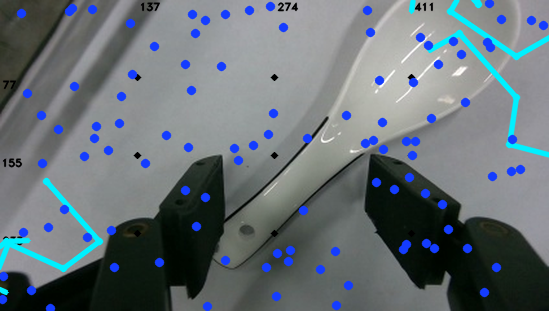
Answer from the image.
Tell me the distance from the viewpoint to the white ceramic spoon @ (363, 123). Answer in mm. 100 mm.
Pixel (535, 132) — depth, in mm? 114 mm.
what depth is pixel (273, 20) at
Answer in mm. 110 mm.
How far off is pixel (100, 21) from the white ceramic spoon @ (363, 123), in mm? 108 mm.
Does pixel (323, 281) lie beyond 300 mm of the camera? Nope.
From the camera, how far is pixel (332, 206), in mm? 114 mm.
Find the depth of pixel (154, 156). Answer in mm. 111 mm.
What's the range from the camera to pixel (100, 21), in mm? 108 mm.
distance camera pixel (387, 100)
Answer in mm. 91 mm.
